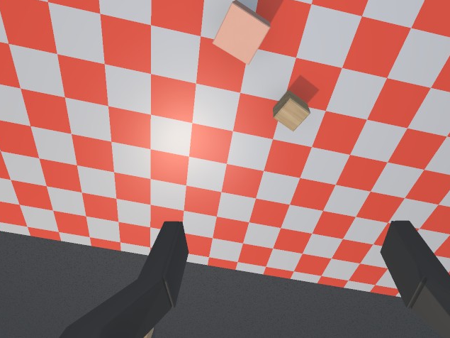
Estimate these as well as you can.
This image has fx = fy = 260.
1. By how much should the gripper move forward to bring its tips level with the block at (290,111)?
15.5 centimeters from the fingertips.
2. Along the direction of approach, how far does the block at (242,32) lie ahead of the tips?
14.6 centimeters.
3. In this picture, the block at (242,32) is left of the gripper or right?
For the block at (242,32), it's left.
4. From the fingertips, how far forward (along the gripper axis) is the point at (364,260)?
About 17.9 centimeters along the axis.
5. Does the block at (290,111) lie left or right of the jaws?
The answer is right.
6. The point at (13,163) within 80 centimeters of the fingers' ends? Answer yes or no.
yes
